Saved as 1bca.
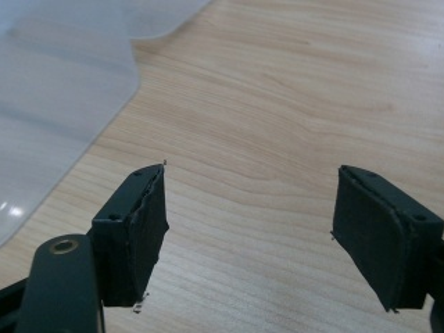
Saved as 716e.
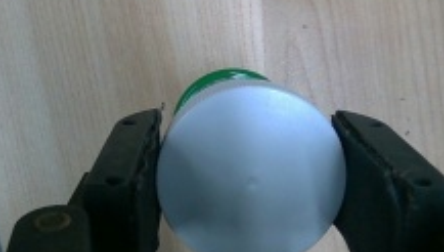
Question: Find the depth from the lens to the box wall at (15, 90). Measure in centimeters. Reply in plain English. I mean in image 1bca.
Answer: The distance between the lens and the box wall at (15, 90) is 23.2 cm.

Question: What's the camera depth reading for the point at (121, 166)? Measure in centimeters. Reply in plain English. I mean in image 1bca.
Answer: Relative to the camera, the point at (121, 166) sits at a depth of 19.0 cm.

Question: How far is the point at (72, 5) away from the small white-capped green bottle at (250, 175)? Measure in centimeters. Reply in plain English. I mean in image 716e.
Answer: As the crow flies, the point at (72, 5) to the small white-capped green bottle at (250, 175) is 11.8 cm.

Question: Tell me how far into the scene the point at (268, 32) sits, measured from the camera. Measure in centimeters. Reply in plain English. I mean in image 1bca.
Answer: The point at (268, 32) sits 28.1 cm from the camera.

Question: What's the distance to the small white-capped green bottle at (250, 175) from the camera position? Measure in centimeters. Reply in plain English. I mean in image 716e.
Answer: In camera coordinates, the small white-capped green bottle at (250, 175) has a depth of 8.9 cm.

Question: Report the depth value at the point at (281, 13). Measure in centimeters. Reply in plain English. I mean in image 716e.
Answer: From where the picture was taken, the point at (281, 13) is about 17.6 cm away.

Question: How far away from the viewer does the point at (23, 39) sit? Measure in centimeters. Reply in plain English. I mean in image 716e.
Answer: The point at (23, 39) is at a depth of 17.2 cm.

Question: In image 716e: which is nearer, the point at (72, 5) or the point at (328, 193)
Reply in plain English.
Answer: Of the point at (72, 5) and the point at (328, 193), the shallower in depth is the point at (328, 193).

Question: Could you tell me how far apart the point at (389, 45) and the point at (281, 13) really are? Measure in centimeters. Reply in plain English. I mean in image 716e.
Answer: Between the point at (389, 45) and the point at (281, 13), the distance is 4.6 cm.

